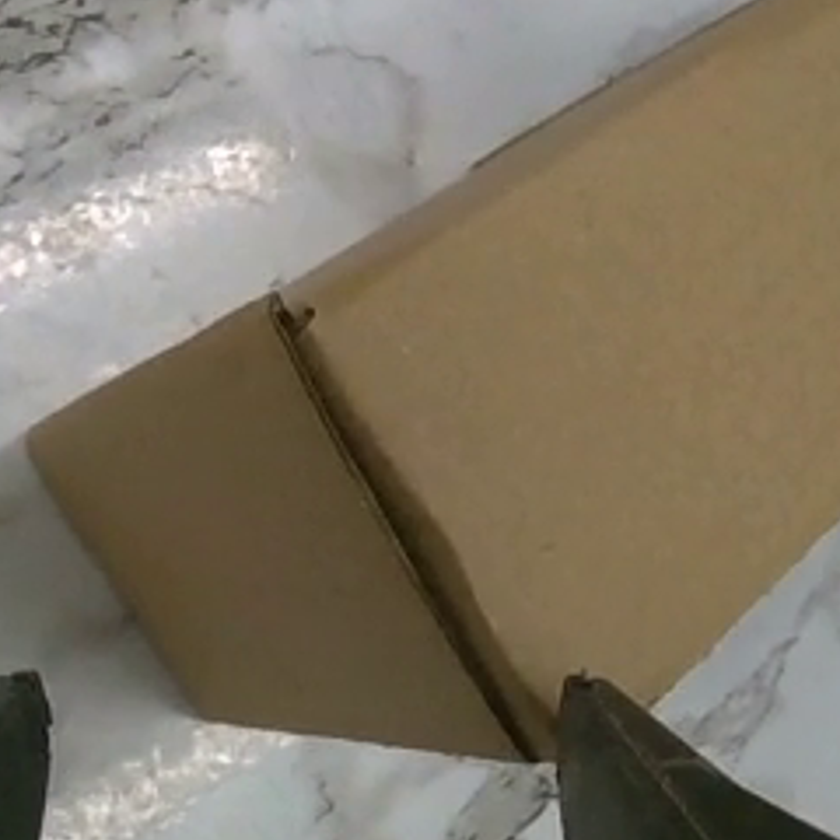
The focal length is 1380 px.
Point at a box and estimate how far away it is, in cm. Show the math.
Pixel: (544, 428)
Edges: (445, 194), (713, 641)
Span in the image = √((713 - 445)² + (641 - 194)²) = 521 px
Physical span ≈ 6.2 cm
Depth = focal length · physical span / span in the image = 1380 · 6.2 / 521 = 16.4 cm
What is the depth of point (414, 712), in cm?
17.2
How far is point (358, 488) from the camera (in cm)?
15.0
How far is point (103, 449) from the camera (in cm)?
20.6
